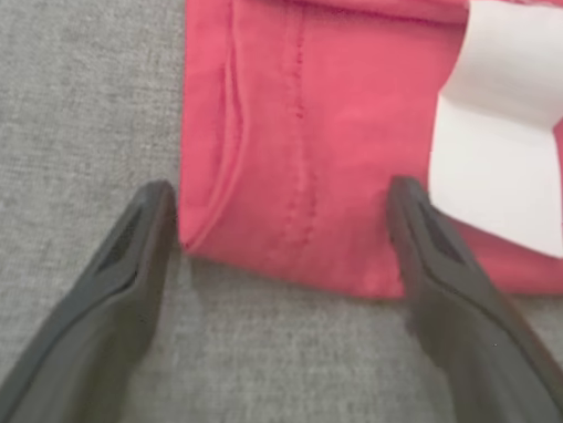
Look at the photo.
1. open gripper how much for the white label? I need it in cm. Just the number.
2.6
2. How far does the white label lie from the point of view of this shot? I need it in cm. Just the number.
11.4
